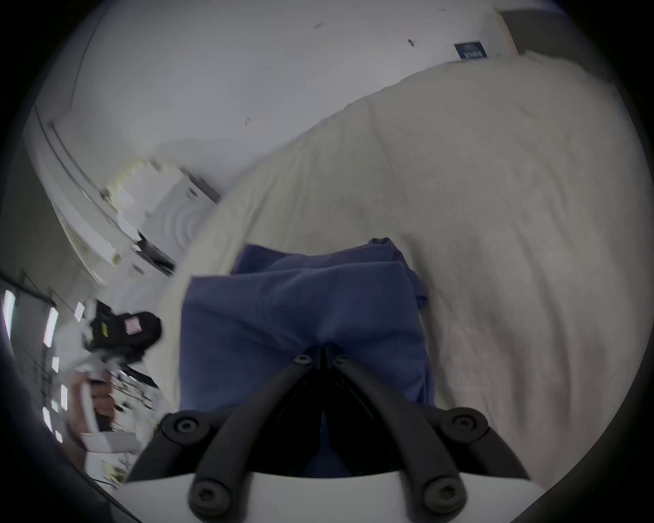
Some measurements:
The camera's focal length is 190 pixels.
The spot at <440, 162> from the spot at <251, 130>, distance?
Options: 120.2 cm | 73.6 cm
120.2 cm

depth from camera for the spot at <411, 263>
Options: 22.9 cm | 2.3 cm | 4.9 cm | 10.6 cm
10.6 cm

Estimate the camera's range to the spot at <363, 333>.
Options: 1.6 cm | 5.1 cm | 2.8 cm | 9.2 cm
9.2 cm

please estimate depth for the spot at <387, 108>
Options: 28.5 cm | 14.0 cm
28.5 cm

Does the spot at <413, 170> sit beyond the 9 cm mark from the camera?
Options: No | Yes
Yes

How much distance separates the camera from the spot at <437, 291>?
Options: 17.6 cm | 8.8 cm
8.8 cm

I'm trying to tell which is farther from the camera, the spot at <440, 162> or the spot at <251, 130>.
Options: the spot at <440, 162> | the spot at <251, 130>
the spot at <251, 130>

